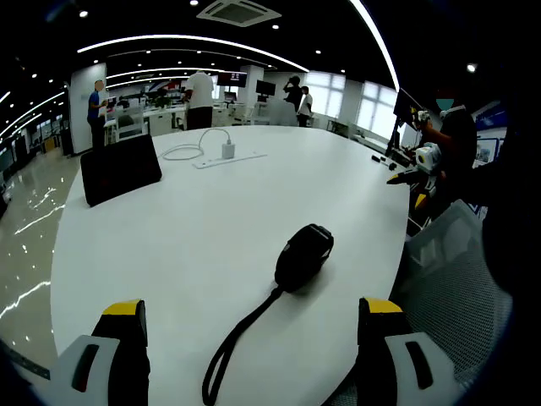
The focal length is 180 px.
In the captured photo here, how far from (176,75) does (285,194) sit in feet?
23.413

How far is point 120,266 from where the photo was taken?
0.211 metres

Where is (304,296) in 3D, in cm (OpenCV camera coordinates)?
(6.2, 11.5, 23.0)

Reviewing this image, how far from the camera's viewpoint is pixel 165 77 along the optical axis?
4342 mm

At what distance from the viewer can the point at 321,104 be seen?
4952 millimetres

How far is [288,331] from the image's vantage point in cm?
18.6

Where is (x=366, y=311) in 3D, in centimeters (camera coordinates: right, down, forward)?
(5.9, 5.4, 7.7)

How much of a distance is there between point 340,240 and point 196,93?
3171 mm

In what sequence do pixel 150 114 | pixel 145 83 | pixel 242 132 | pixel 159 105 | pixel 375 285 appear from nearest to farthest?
pixel 375 285 → pixel 242 132 → pixel 150 114 → pixel 159 105 → pixel 145 83

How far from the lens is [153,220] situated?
1.012ft

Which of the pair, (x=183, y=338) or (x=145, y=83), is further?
(x=145, y=83)

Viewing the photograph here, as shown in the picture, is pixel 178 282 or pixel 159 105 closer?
pixel 178 282

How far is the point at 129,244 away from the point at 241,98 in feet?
21.934

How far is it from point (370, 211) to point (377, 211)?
36 millimetres

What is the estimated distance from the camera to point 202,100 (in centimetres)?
247.4

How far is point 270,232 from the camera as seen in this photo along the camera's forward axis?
13.02 inches

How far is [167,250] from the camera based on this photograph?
25.9 cm
